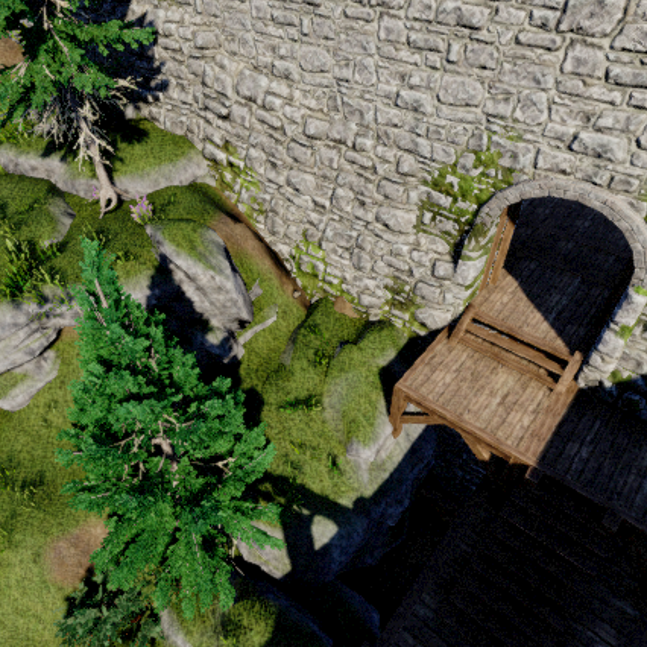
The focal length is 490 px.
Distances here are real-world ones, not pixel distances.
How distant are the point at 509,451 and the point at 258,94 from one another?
10049 mm

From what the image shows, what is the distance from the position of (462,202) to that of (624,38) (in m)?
3.87

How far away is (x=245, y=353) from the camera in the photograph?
13248 mm

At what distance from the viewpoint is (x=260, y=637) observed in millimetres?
10001

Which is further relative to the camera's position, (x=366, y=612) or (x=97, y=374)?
(x=366, y=612)

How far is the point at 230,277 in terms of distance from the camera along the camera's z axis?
11965 mm

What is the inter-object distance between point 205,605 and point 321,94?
36.3 feet

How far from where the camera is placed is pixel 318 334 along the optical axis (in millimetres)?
13409

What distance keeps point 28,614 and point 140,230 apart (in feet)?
30.7

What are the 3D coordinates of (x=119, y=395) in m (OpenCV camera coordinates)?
(-2.86, 1.01, 6.50)

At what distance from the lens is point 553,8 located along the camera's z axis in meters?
7.87

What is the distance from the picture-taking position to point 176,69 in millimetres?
13233

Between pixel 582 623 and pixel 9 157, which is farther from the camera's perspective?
pixel 9 157

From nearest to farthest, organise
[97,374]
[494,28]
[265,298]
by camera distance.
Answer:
1. [97,374]
2. [494,28]
3. [265,298]

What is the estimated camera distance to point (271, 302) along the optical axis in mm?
13736

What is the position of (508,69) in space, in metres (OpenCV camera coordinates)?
(3.12, -4.37, 8.75)

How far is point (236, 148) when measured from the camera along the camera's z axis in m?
13.3

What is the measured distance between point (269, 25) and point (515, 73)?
5755 mm

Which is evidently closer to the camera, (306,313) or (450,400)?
(450,400)

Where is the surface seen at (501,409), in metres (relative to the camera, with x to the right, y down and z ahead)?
(3.83, 1.89, 11.01)

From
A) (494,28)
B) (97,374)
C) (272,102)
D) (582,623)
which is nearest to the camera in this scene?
(97,374)

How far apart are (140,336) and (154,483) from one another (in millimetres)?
2857

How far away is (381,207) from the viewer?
39.1ft
